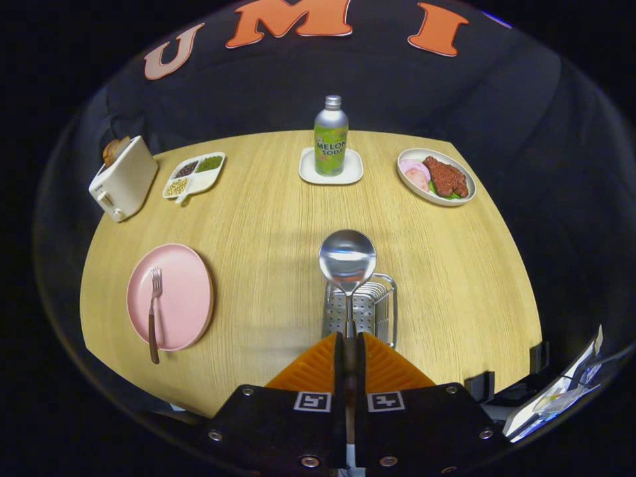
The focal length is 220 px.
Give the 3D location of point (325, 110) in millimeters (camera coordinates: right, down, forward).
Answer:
(3, -244, 304)

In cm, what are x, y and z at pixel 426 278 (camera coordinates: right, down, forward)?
(16.7, 7.1, 30.2)

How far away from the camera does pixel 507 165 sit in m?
0.45

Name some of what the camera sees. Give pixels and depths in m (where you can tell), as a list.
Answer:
- divided white tray (194, 175): 0.460 m
- white square coaster (352, 173): 0.437 m
- green soda bottle (331, 136): 0.333 m
- wooden counter (265, 218): 0.386 m
- wire cutlery holder (377, 310)
- white toaster (123, 179)

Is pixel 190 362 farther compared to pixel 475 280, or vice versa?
pixel 475 280

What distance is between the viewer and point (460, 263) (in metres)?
0.31

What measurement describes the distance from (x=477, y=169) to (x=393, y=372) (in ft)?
2.59

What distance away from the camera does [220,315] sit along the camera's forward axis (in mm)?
291

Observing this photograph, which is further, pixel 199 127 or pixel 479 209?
pixel 199 127

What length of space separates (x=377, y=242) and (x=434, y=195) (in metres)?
0.16

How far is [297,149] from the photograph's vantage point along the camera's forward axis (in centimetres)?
51.7

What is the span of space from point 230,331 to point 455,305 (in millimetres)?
346

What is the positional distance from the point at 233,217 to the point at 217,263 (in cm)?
10.7

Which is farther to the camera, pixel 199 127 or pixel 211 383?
pixel 199 127

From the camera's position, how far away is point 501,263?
30.2 centimetres

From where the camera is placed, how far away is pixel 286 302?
299 mm

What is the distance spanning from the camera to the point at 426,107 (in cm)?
48.5

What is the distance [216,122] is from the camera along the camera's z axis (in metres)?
0.59
